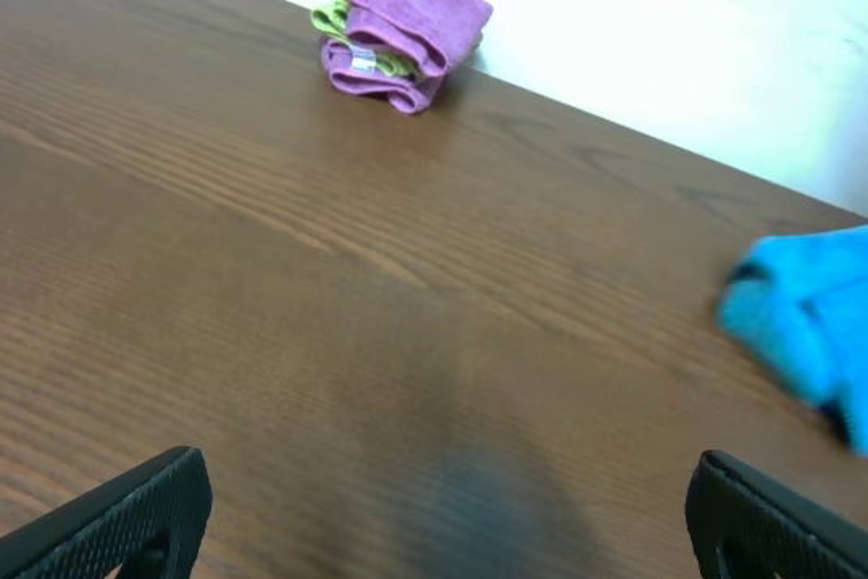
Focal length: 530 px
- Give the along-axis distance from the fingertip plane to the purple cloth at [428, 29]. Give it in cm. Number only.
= 39.2
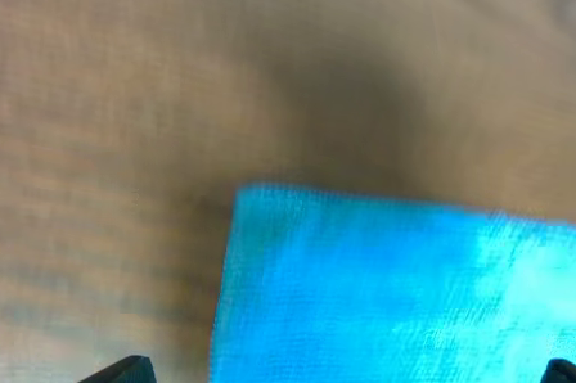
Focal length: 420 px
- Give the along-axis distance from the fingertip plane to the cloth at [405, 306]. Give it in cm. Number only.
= 9.8
